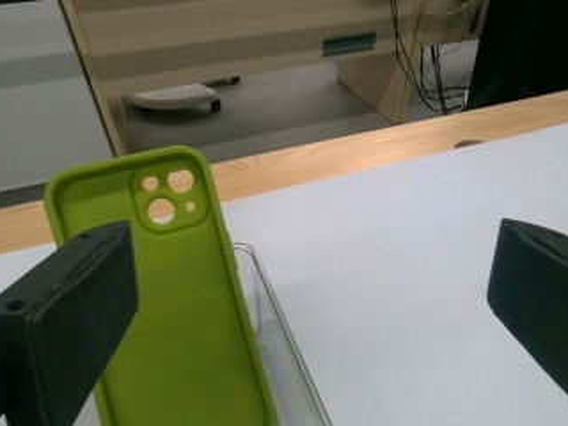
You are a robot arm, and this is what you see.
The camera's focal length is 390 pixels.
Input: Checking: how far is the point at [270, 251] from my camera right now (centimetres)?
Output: That's 29.6 cm.
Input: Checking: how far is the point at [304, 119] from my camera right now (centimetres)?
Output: That's 177.1 cm.
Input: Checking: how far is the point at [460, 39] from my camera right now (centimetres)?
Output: That's 154.2 cm.
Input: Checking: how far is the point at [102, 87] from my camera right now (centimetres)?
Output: That's 122.6 cm.
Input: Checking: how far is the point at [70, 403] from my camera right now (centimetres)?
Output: That's 6.3 cm.
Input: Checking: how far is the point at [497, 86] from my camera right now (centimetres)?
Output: That's 135.1 cm.
